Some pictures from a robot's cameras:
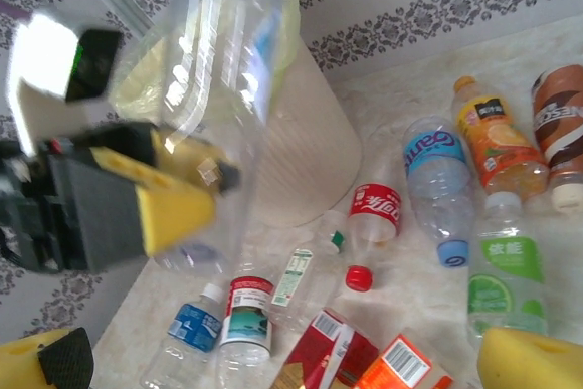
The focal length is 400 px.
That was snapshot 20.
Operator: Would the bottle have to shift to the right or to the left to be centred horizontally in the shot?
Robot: left
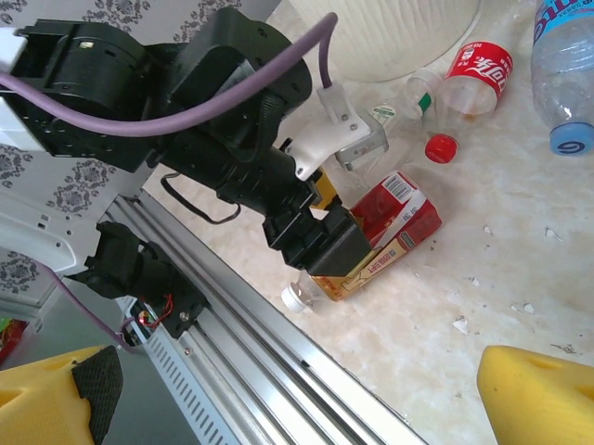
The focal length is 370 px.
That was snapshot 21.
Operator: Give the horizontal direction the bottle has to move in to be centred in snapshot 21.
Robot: left
